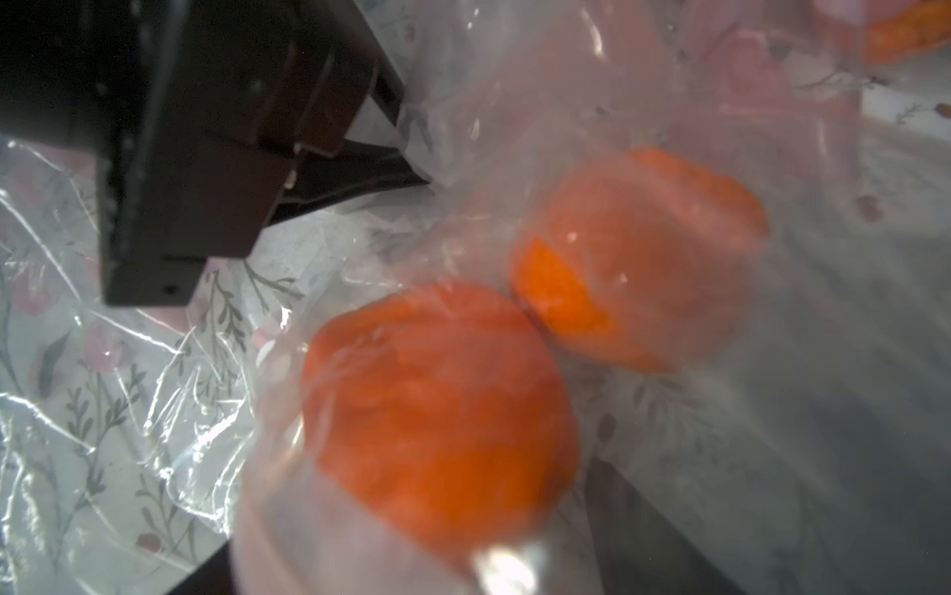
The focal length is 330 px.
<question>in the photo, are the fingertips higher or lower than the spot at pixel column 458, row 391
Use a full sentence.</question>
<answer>The fingertips are lower in the photo.</answer>
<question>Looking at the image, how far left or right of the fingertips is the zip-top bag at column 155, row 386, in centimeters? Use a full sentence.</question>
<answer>The lateral shift required before the jaws line up with the zip-top bag at column 155, row 386 is 13.3 cm to the left.</answer>
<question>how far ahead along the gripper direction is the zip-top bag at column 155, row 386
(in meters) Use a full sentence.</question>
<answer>The approach depth from the fingertips to the zip-top bag at column 155, row 386 is about 0.048 m.</answer>
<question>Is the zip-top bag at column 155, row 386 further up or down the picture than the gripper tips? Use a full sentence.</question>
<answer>The zip-top bag at column 155, row 386 is further up in the picture.</answer>
